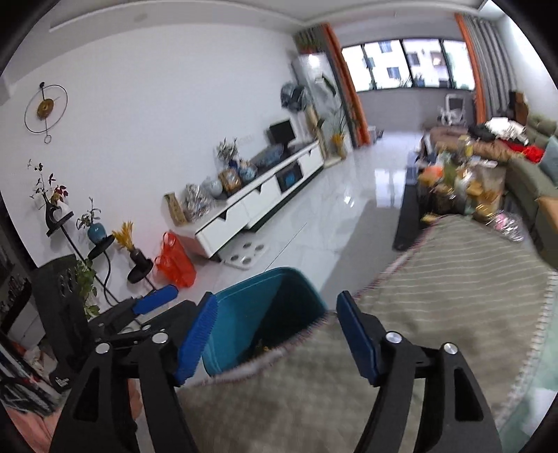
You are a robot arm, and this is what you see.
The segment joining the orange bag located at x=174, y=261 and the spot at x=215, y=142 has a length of 1.14 m.
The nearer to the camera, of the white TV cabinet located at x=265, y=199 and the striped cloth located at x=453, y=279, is the striped cloth.
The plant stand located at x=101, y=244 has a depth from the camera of 0.99 m.
